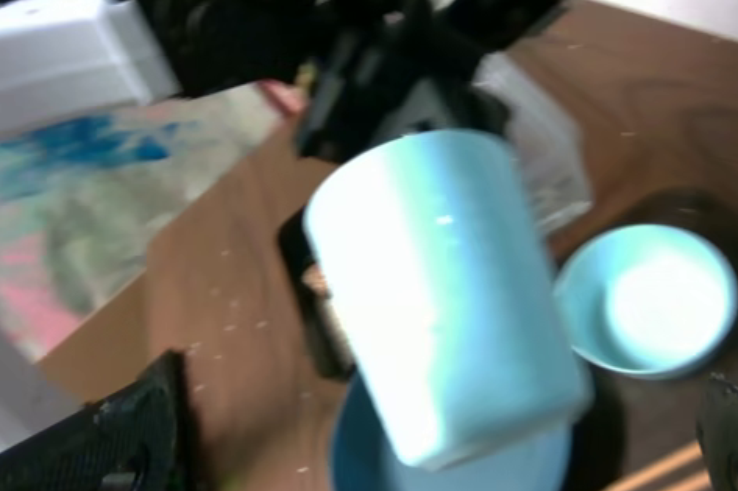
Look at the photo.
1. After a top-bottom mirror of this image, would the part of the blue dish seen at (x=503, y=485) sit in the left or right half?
right
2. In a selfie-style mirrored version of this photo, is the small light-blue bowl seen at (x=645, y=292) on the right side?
no
